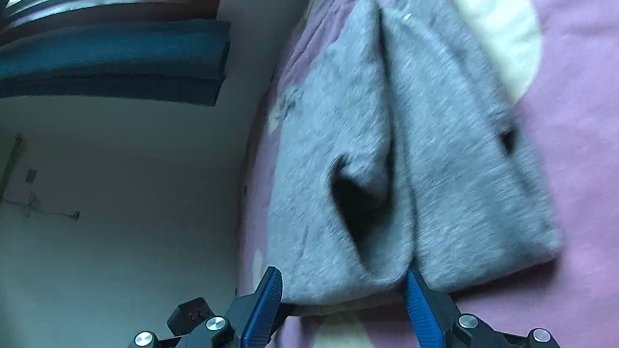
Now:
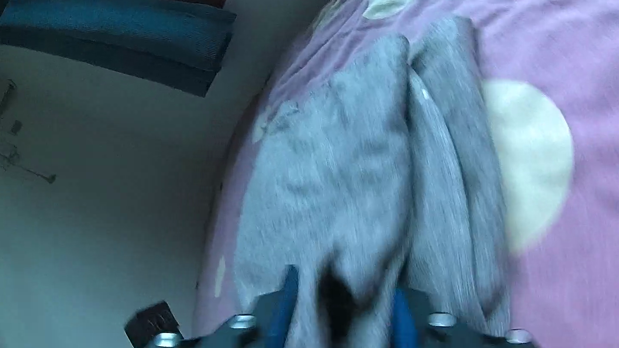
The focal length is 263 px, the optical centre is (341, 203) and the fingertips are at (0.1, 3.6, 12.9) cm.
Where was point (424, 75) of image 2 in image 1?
[405, 8]
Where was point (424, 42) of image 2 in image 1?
out of view
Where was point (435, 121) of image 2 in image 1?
[419, 30]
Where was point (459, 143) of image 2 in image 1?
[441, 34]
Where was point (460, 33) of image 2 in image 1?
out of view
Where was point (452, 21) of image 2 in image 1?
out of view
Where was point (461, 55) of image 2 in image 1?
out of view
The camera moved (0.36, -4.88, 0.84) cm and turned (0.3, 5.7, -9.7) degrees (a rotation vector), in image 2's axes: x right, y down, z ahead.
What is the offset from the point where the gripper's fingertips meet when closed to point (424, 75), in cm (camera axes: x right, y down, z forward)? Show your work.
Same point in image 1: (405, 8)
Lens distortion: too large to triangulate
Depth by eye ≈ 13.9 cm
Right of the camera ≈ 5.0 cm
Down from the camera ≈ -7.7 cm
From the fingertips = (right, down, depth) − fingertips = (5.0, -7.7, 13.9) − (0.1, 3.6, 12.9) = (4.9, -11.3, 1.0) cm
Between the fingers? no
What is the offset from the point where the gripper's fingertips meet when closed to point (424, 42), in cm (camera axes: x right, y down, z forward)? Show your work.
Same point in image 1: out of view, so can't triangulate
Depth by eye ≈ 14.4 cm
Right of the camera ≈ 5.5 cm
Down from the camera ≈ -10.6 cm
From the fingertips = (right, down, depth) − fingertips = (5.5, -10.6, 14.4) − (0.1, 3.6, 12.9) = (5.4, -14.2, 1.5) cm
Between the fingers? no
